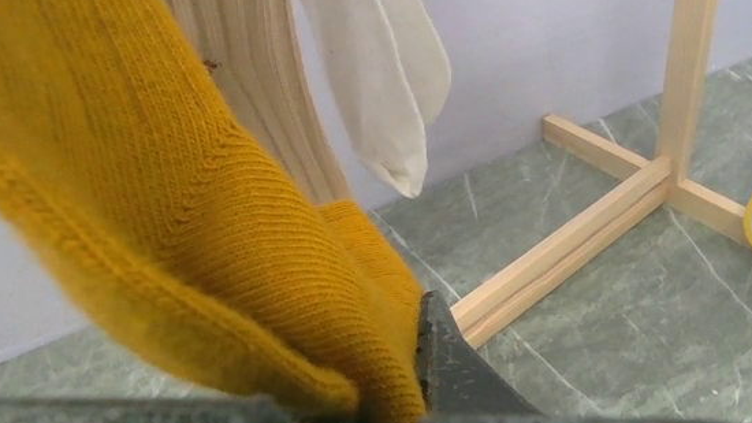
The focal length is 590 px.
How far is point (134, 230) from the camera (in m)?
0.086
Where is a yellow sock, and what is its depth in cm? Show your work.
Position in the image: (32, 60)
Edges: (40, 258), (221, 102)
Span in the image = sqrt((221 - 40)**2 + (258 - 102)**2) = 239 px
True span ~ 3.5 cm
Depth = focal length * true span / span in the image = 590 * 3.5 / 239 = 8.6 cm
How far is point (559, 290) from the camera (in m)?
0.427
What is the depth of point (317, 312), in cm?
9.0
